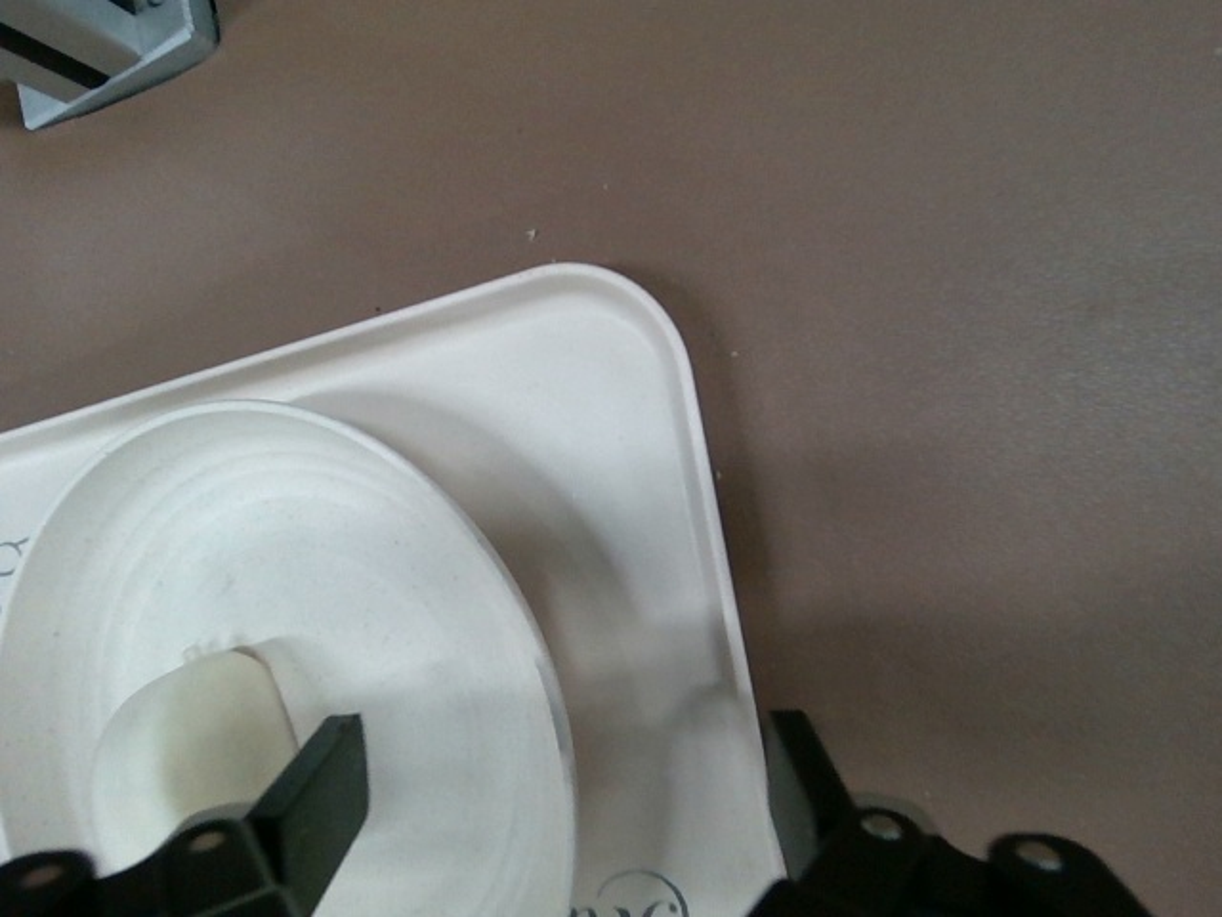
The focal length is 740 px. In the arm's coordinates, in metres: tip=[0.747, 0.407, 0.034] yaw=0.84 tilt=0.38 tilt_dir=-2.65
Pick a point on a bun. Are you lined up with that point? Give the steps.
Bun: at (182, 734)
Going straight down, the gripper lands at: (617, 689)
Error right in the image ≈ -0.106 m
Error up in the image ≈ -0.010 m
Image right, in the arm's axes = (cos(yaw), sin(yaw)) = (cos(0.84), sin(0.84)) = (0.667, 0.745)
Image up, in the arm's axes = (-sin(yaw), cos(yaw)) = (-0.745, 0.667)
Move = error right * image right + error up * image up = -0.106 * (0.667, 0.745) + (-0.010) * (-0.745, 0.667) = (-0.063, -0.086) m
Target = tip + move = (0.747, 0.407) + (-0.063, -0.086) = (0.684, 0.321) m
Distance to move = sqrt((-0.063)^2 + (-0.086)^2) = 0.107 m
Lined up (within 0.02 m)? 0.107 >= 0.02, so no
